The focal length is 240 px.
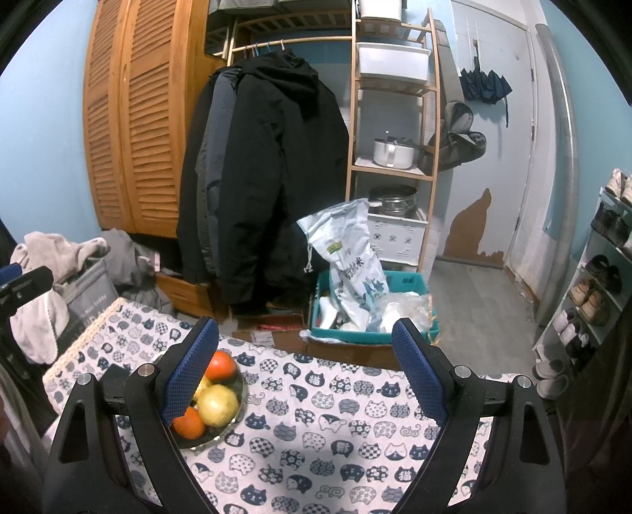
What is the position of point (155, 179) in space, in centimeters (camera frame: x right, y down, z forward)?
(-56.0, -28.5, 75.2)

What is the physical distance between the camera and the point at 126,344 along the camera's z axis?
479 millimetres

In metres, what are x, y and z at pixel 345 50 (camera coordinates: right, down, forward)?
(0.176, -0.894, 0.772)

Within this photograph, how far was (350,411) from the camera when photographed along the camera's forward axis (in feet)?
1.256

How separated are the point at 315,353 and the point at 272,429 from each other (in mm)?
323

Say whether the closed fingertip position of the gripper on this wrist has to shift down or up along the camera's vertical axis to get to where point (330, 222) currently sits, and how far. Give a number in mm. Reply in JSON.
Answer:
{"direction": "up", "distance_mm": 121}

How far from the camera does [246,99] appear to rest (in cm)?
54.5

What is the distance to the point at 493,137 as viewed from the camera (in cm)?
109.2

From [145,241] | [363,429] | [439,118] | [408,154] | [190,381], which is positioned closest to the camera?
[190,381]

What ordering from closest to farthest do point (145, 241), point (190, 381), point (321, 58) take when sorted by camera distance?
1. point (190, 381)
2. point (321, 58)
3. point (145, 241)

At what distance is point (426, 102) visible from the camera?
2.499 feet

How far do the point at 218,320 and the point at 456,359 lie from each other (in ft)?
3.559

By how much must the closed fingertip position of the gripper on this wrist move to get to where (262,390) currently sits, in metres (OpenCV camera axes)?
(-0.082, 0.214, 0.270)

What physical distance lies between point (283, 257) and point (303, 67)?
672mm

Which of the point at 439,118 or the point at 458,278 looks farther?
the point at 458,278

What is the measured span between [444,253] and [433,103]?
1.122m

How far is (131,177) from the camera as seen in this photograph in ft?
2.538

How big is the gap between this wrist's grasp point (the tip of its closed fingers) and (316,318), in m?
0.535

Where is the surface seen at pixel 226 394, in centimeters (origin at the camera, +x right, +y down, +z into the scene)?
(-13.2, 23.1, 34.3)

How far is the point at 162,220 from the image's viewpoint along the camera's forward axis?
828 mm

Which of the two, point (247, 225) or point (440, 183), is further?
point (440, 183)

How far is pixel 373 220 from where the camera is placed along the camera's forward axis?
0.767 meters

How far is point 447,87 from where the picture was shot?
23.02 inches

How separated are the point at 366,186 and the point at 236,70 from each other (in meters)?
0.708

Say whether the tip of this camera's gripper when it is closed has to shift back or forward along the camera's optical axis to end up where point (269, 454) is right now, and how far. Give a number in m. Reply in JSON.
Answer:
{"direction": "forward", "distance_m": 0.168}

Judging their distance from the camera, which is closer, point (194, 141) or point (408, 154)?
point (194, 141)

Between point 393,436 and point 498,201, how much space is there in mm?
1677
